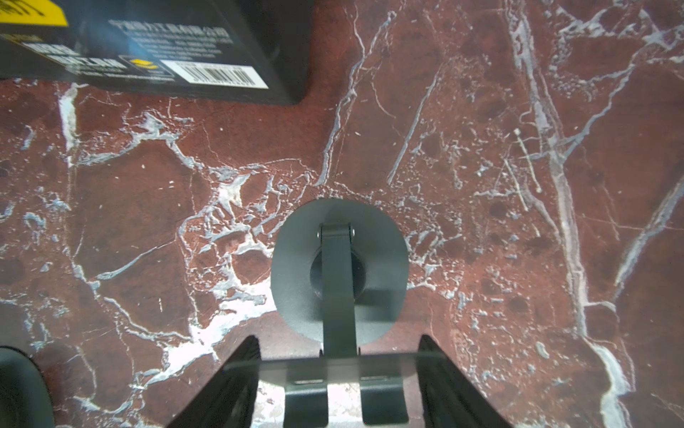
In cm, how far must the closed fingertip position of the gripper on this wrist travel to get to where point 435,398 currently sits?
3.7

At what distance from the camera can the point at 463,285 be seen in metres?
0.143

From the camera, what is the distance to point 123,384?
0.159m

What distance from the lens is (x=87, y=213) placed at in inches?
6.28

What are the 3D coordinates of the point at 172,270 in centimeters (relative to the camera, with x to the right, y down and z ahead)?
(-10.6, 3.6, 15.6)

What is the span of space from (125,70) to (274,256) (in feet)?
0.377

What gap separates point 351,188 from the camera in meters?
0.147

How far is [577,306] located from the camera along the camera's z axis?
0.138 m

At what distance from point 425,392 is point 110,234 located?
20.0cm

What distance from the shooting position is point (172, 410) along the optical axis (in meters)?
0.156

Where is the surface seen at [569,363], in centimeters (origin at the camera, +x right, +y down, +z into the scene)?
(13.5, 8.2, 13.9)

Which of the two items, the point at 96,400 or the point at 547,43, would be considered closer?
the point at 547,43

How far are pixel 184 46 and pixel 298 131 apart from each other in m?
0.068

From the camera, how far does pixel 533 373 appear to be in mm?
140

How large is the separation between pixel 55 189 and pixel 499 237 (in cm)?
28.7

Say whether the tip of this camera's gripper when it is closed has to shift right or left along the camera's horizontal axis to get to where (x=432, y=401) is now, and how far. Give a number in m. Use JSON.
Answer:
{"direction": "right", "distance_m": 0.033}

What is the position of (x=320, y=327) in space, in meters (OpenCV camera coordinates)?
(-0.009, 0.066, 0.147)

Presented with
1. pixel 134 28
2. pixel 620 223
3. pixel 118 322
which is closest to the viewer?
pixel 134 28

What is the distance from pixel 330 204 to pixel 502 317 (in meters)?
0.119

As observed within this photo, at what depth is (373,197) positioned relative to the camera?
0.479 ft

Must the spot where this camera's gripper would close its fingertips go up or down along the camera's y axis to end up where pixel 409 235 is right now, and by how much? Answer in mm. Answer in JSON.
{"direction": "up", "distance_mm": 37}

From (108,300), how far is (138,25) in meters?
0.161

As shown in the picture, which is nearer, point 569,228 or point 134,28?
point 134,28

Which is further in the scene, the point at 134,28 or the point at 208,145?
the point at 208,145

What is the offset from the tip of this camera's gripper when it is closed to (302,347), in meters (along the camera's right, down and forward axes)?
(-0.021, 0.029, 0.054)

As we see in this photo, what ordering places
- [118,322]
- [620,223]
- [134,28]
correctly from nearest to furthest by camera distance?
[134,28] < [620,223] < [118,322]

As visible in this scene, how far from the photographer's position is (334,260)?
12.5 cm
